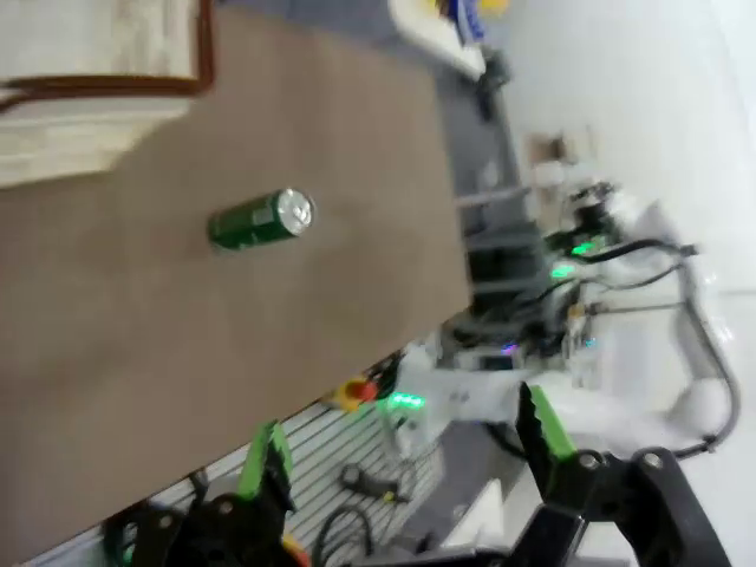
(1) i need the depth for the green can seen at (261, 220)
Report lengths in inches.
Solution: That's 16.3 inches.
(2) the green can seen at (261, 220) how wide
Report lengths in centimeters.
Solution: 4.9 centimeters
